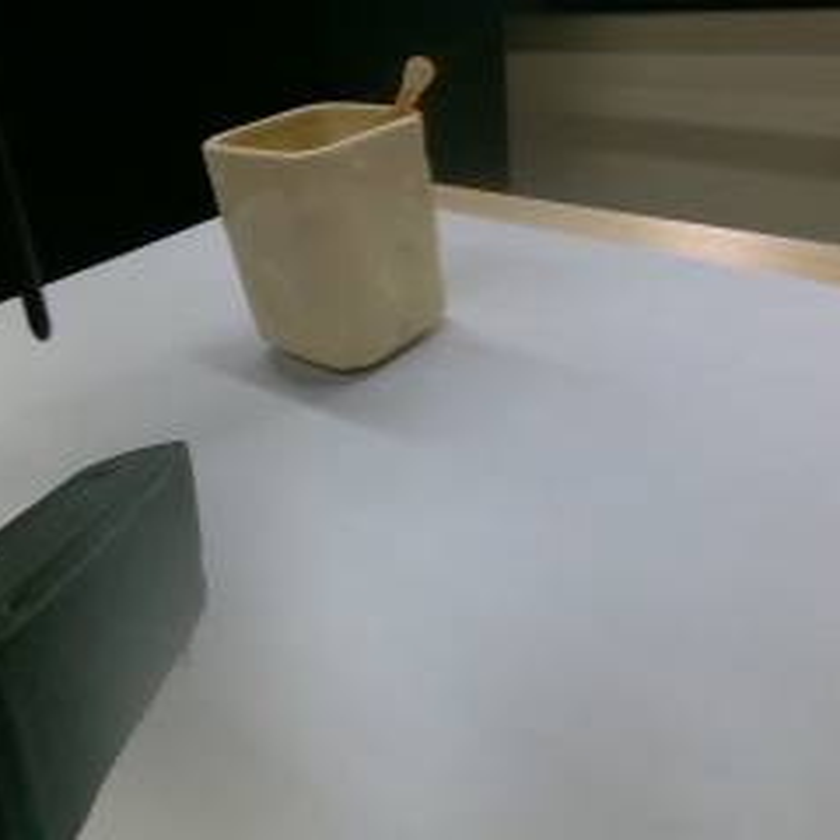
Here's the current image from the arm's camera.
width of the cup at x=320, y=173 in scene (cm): 10.0
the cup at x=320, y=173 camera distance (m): 0.318
